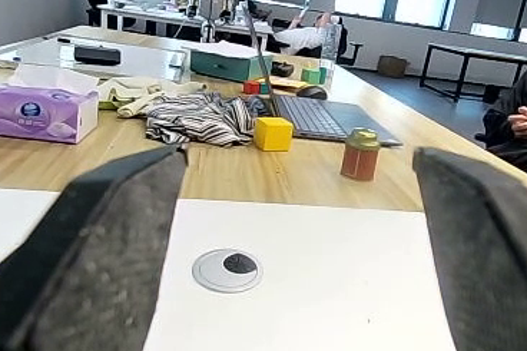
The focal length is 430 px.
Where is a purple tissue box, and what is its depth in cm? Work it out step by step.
Pixel: (52, 115)
Edge pixels: (39, 139), (42, 89)
Span in the image = √((42 - 39)² + (139 - 89)²) = 50 px
Actual span ≈ 6.8 cm
Depth = focal length · actual span / span in the image = 430 · 6.8 / 50 = 58.5 cm
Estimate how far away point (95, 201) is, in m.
0.07
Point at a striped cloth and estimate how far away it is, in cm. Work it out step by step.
Pixel: (205, 118)
Edge pixels: (146, 119), (254, 119)
Span in the image = 254 - 146 = 108 px
Actual span ≈ 17.2 cm
Depth = focal length · actual span / span in the image = 430 · 17.2 / 108 = 68.5 cm
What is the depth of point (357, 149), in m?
0.61
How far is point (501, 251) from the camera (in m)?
0.06
